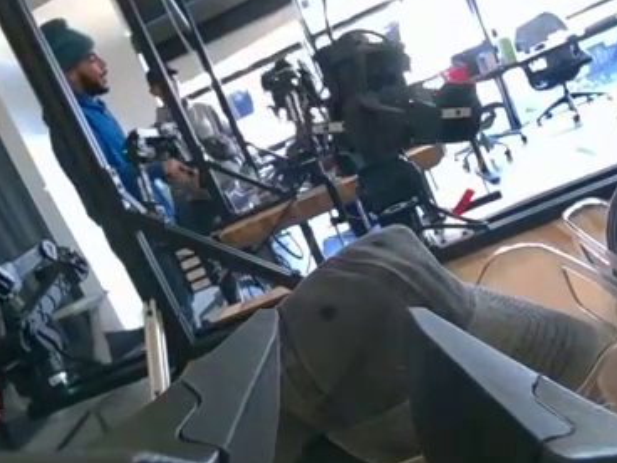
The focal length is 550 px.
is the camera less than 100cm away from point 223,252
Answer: yes
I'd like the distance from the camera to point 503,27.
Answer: approx. 390.5cm
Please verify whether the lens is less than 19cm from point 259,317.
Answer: yes
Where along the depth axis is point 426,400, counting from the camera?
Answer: approx. 9.2cm
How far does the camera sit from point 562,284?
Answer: approx. 55.7cm
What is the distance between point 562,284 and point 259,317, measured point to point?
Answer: approx. 53.4cm
